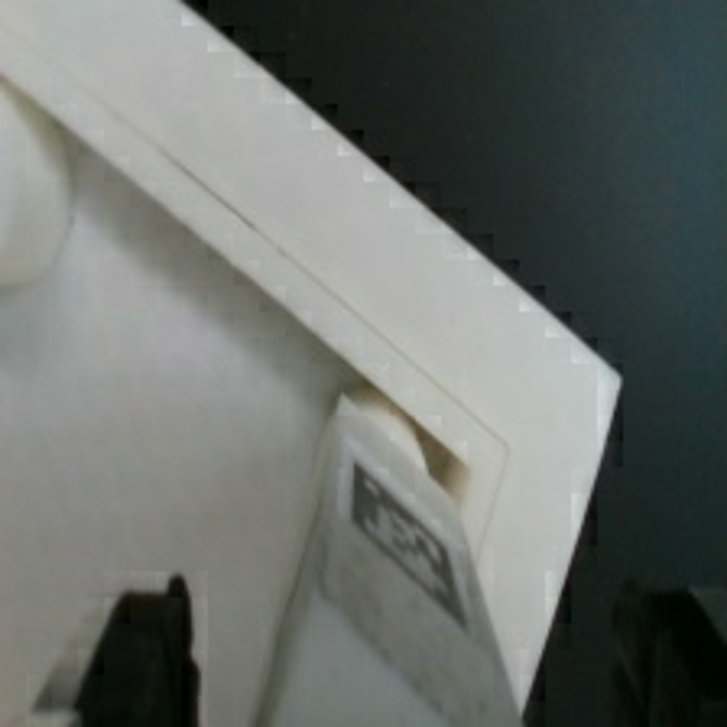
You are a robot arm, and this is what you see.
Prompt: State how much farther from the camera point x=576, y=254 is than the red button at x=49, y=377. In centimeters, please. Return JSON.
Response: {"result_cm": null}

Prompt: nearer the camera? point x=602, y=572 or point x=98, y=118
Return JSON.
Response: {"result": "point x=98, y=118"}

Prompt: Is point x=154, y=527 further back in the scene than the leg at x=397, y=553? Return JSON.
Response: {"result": true}

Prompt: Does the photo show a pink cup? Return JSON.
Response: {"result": false}

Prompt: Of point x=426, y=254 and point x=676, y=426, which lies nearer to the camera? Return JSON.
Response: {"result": "point x=426, y=254"}

